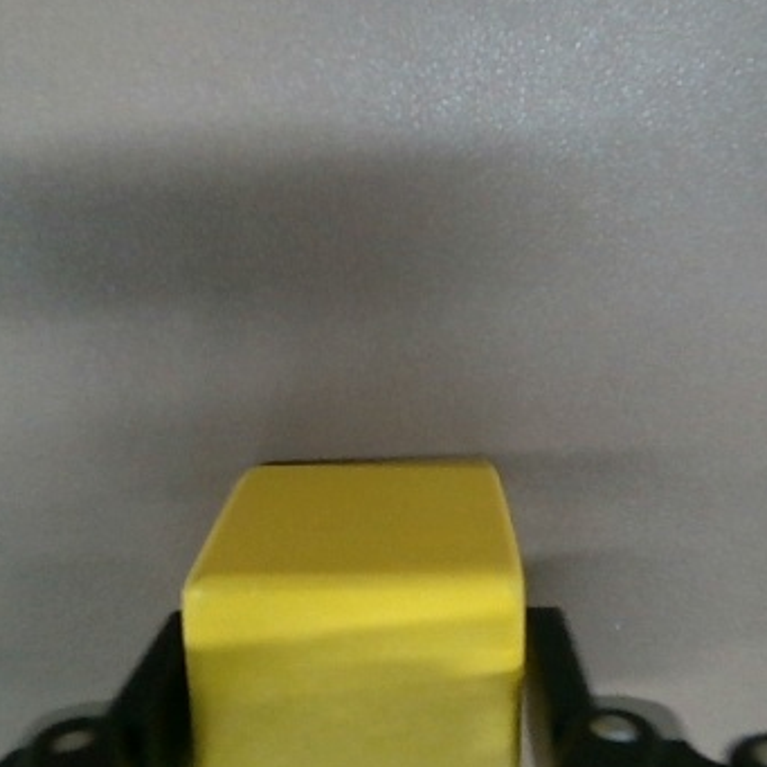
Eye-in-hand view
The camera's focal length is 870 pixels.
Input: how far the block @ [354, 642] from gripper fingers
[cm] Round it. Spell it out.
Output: Four centimetres.
